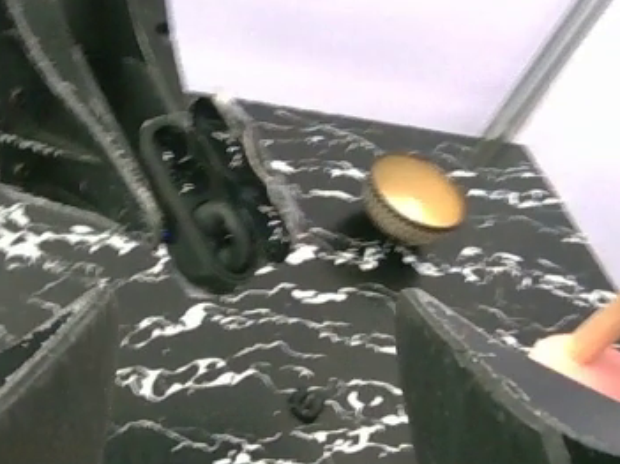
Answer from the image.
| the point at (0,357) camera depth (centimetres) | 10 |
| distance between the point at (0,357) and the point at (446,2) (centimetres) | 82 |
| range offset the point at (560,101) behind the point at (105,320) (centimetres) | 81 |
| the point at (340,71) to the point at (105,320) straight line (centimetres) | 78 |
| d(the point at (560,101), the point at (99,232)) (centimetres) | 65 |
